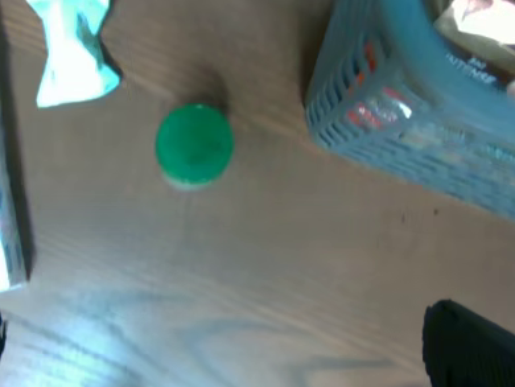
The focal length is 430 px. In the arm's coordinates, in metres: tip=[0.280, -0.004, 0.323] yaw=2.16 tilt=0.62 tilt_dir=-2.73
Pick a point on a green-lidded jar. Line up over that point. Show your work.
Green-lidded jar: at (194, 140)
Where the gripper would land: (170, 255)
Error right in the image ≈ 0.016 m
Error up in the image ≈ 0.098 m
Image right, in the arm's axes = (cos(yaw), sin(yaw)) = (cos(2.16), sin(2.16)) = (-0.556, 0.831)
Image up, in the arm's axes = (-sin(yaw), cos(yaw)) = (-0.831, -0.556)
Move = error right × image right + error up × image up = 0.016 × (-0.556, 0.831) + 0.098 × (-0.831, -0.556) = (-0.090, -0.041) m
Target = tip + move = (0.280, -0.004) + (-0.090, -0.041) = (0.190, -0.045) m
Length of the move = √((-0.090)² + (-0.041)²) = 0.099 m
Lined up before the move (within 0.02 m)? 0.099 ≥ 0.02, so no
